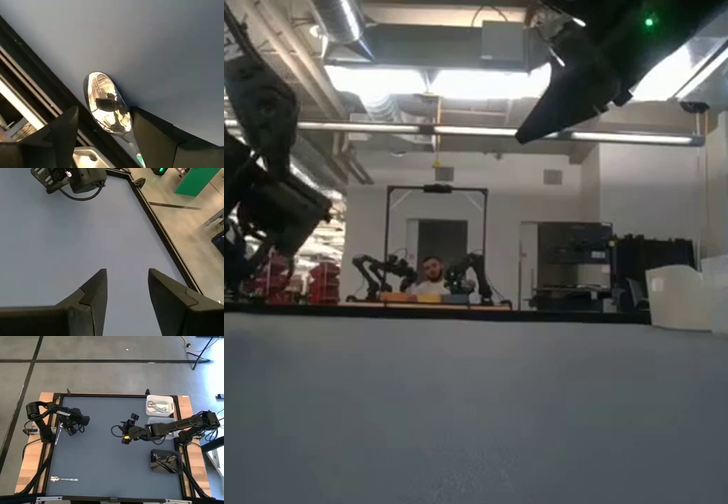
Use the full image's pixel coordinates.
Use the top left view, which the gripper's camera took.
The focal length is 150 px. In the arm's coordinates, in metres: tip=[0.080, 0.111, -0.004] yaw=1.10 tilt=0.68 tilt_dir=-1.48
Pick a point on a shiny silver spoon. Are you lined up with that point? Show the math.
Shiny silver spoon: pixel (108, 108)
Where the gripper would land if it went straight down: (104, 111)
Error right in the image: about 0.003 m
Error up in the image: about 0.005 m
Image right, in the arm's axes = (cos(yaw), sin(yaw)) = (cos(1.10), sin(1.10)) = (0.454, 0.891)
Image up, in the arm's axes = (-sin(yaw), cos(yaw)) = (-0.891, 0.454)
Move = error right * image right + error up * image up = 0.003 * (0.454, 0.891) + 0.005 * (-0.891, 0.454) = (-0.003, 0.005) m
New position = tip + move = (0.080, 0.111) + (-0.003, 0.005) = (0.077, 0.116) m
Distance to move = sqrt((-0.003)^2 + 0.005^2) = 0.006 m
Lined up (within 0.02 m)? 0.006 < 0.02, so yes
